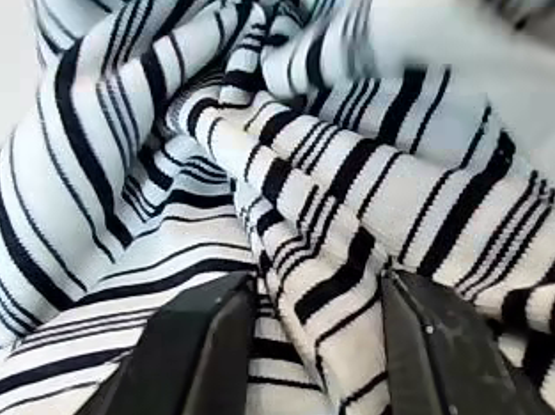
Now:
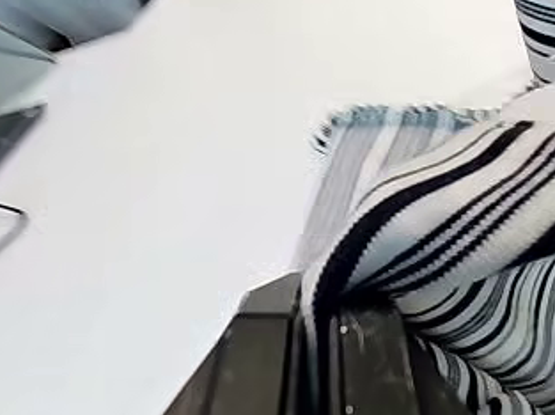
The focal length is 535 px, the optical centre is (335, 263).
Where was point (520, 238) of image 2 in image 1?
moved
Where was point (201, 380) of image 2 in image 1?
on the gripper
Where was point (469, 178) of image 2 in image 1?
moved
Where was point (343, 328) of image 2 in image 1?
on the gripper
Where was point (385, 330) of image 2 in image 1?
on the gripper
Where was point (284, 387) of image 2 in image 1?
on the gripper
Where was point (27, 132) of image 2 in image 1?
out of view
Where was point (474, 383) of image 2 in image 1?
on the gripper
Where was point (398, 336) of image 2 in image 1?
on the gripper
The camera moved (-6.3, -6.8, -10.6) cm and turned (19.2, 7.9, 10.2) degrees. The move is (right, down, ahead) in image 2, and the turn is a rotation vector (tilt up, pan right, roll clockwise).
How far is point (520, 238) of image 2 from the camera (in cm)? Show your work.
In image 1: it moved, so can't triangulate
Estimated depth: about 7.7 cm
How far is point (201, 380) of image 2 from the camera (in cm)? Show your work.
In image 1: it moves with the camera, so can't triangulate
Estimated depth: about 6.6 cm
